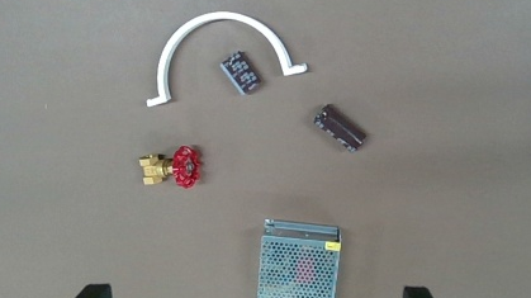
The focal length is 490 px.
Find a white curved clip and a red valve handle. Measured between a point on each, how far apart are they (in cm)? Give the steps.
White curved clip: at (290, 69), depth ≈ 58.3 cm
Red valve handle: at (186, 157), depth ≈ 60.3 cm
Offset across the image ≈ 16.6 cm
Depth offset = 60.3 − 58.3 = 2.0 cm
Straight-line distance = √(offset across the image² + depth offset²) = √(16.6² + 2.0²) = 16.7 cm
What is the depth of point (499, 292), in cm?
65.0
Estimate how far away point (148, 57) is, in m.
0.615
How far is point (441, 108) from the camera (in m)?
0.608
